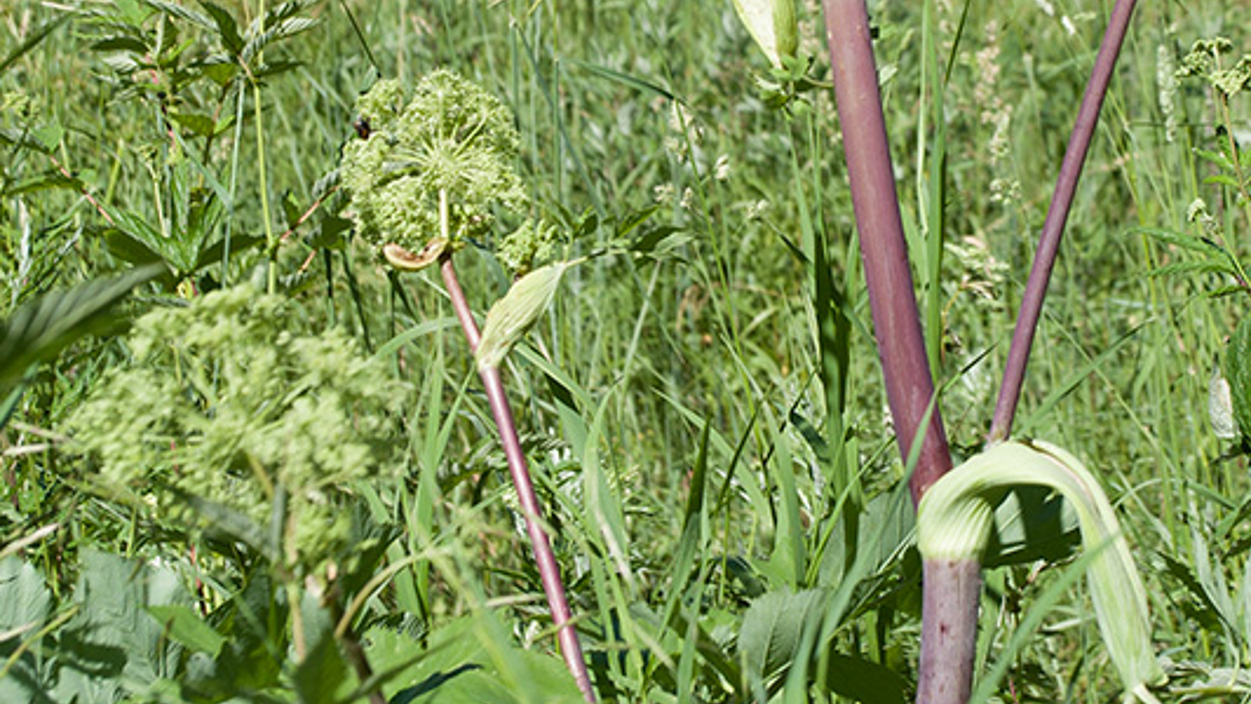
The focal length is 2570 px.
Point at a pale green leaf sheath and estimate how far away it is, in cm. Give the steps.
Pixel: (1094, 517)
Edge pixels: (956, 465), (1155, 658)
Apparent span = √((1155 − 956)² + (658 − 465)²) = 277 px
Physical span ≈ 9.6 cm
Depth = focal length × physical span ÷ apparent span = 2570 × 9.6 ÷ 277 = 89.1 cm
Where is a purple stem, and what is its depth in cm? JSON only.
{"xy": [580, 672], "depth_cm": 96.1}
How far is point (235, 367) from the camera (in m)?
0.860
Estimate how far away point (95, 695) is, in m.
0.950
